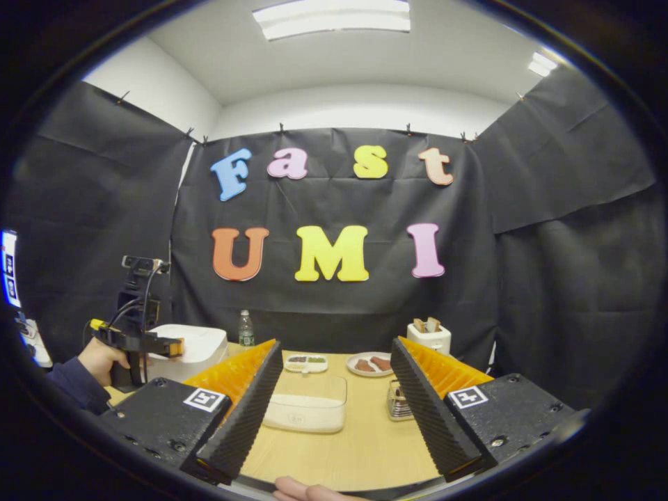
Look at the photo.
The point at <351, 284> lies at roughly 41.0 inches from the camera.
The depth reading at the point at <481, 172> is 43.7 inches.
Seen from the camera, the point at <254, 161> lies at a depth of 46.2 inches.
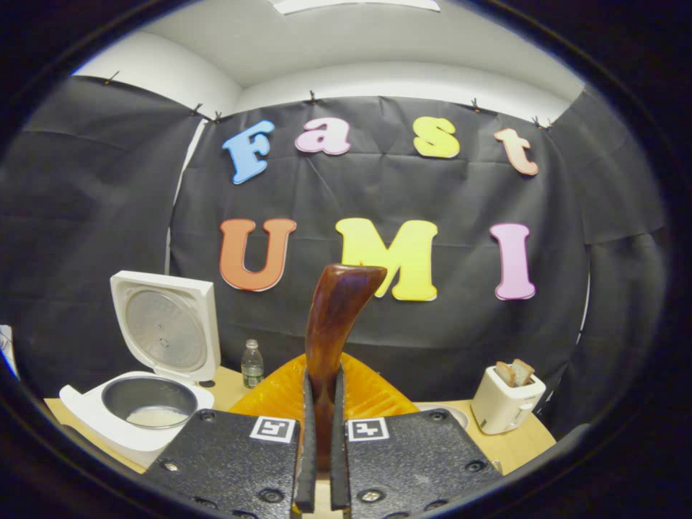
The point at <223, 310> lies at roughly 29.3 inches from the camera.
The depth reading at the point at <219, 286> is 30.1 inches.
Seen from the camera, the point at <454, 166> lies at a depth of 30.4 inches.
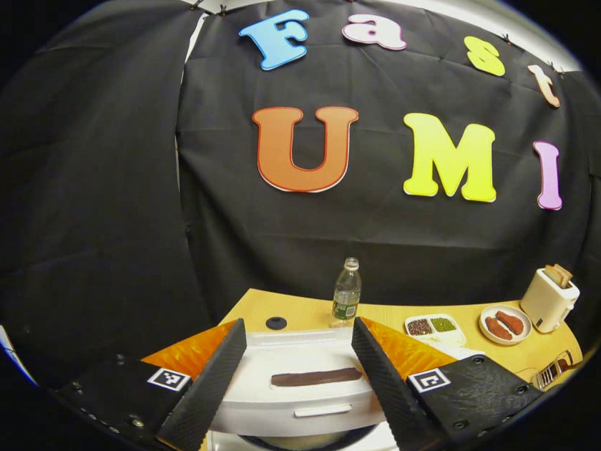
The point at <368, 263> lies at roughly 26.0 inches from the camera.
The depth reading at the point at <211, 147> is 25.8 inches.
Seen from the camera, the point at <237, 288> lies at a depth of 30.9 inches.
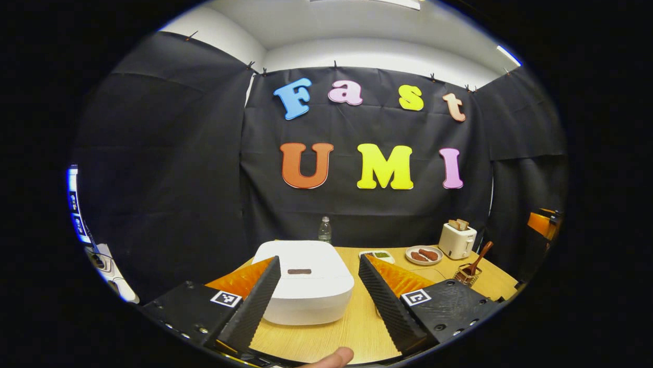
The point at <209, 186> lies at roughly 29.6 inches from the camera.
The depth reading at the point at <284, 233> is 36.9 inches.
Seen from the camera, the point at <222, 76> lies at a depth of 26.9 inches.
